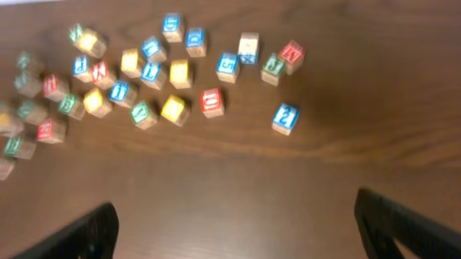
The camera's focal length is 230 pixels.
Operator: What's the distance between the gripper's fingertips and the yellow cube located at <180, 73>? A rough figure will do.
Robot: Approx. 34 cm.
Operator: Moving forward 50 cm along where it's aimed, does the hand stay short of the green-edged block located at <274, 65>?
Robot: No.
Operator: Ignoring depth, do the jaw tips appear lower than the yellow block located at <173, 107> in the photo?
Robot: Yes.
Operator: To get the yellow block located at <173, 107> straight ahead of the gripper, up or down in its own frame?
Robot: Down.
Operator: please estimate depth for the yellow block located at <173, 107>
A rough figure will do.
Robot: Approx. 38 cm.
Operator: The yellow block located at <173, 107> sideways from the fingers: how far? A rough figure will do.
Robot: 9 cm left.
